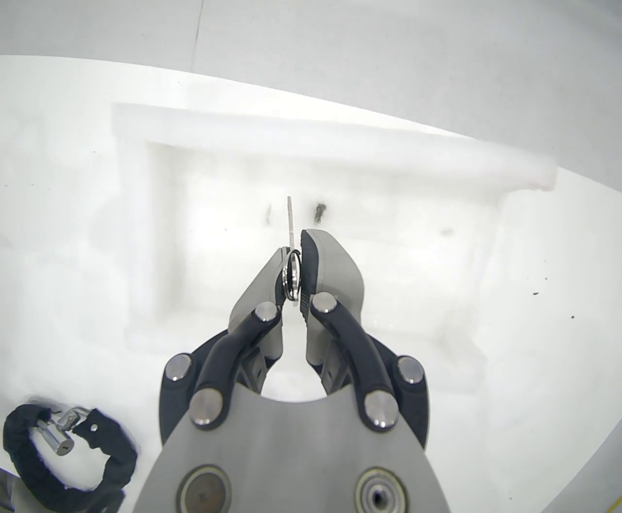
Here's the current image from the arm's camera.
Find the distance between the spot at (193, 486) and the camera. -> It's roughly 4.5 centimeters from the lens.
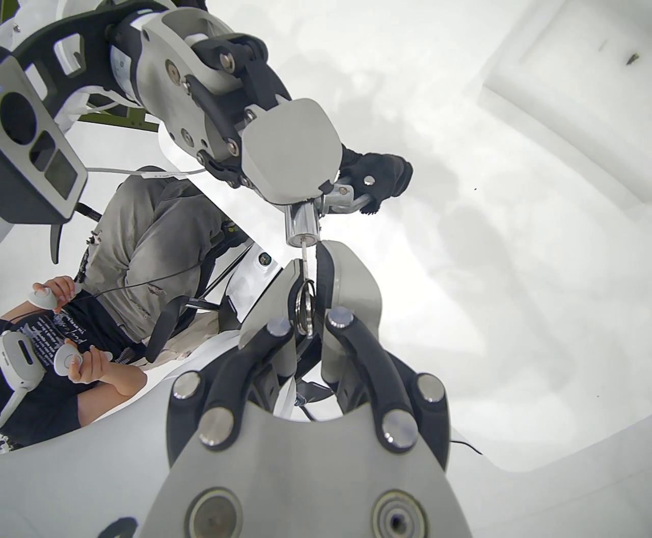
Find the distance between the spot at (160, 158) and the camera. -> It's roughly 128.1 centimeters from the lens.
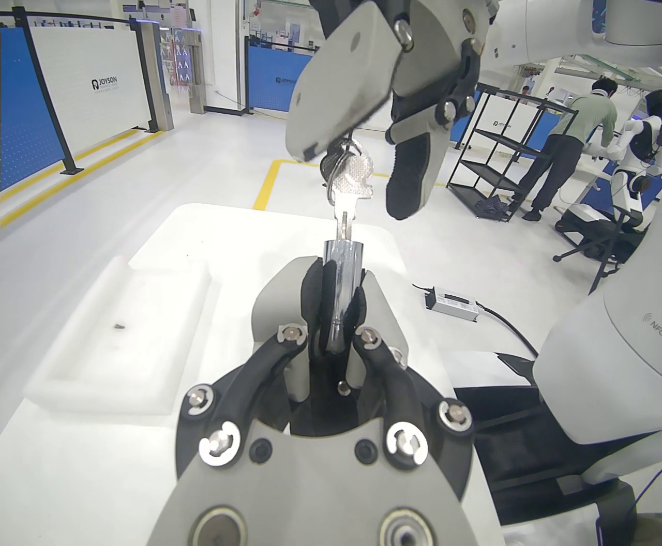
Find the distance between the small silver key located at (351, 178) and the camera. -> It's roughly 11.8 centimeters from the lens.
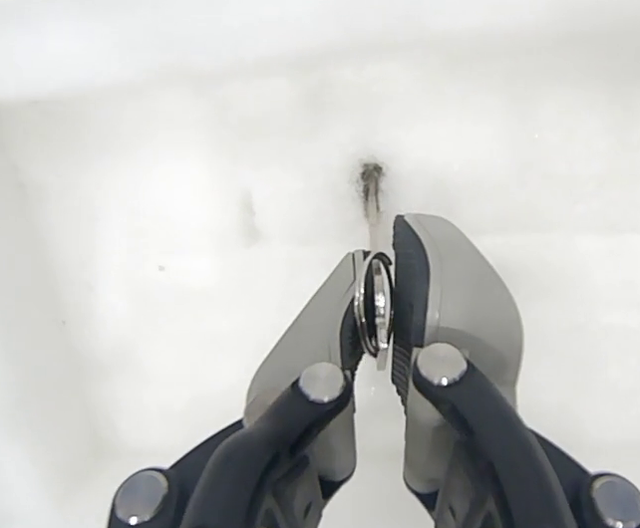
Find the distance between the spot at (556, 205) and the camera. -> It's roughly 12.6 centimeters from the lens.
